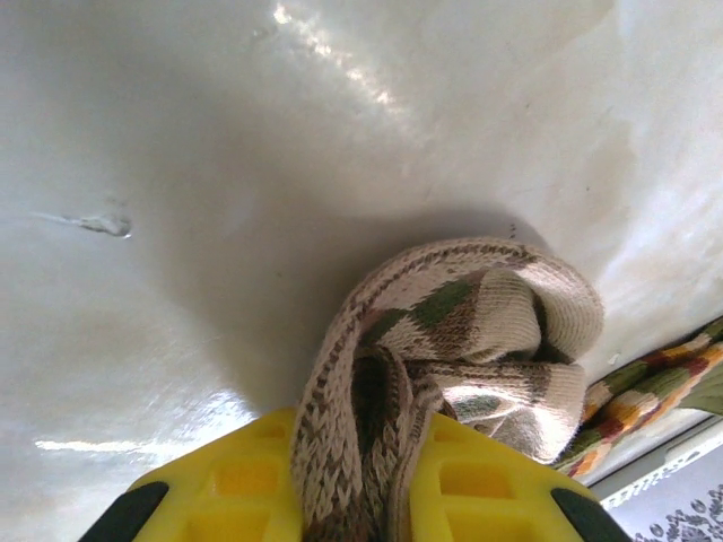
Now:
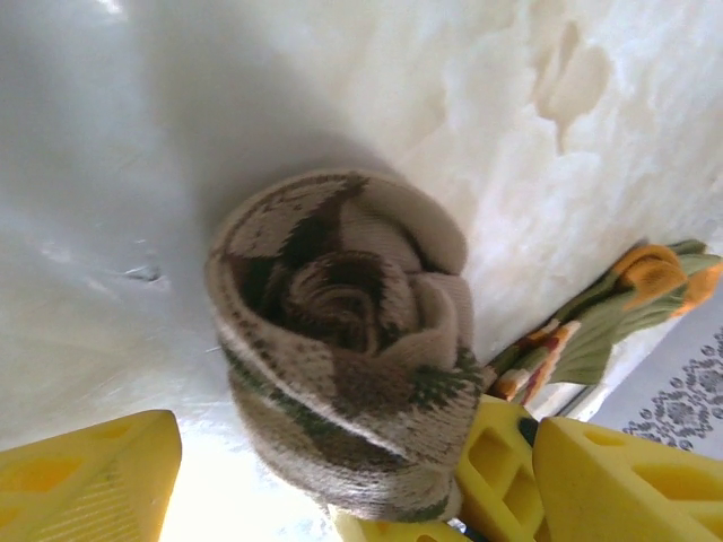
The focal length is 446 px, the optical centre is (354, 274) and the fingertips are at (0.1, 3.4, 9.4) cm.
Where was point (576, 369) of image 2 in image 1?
[716, 397]
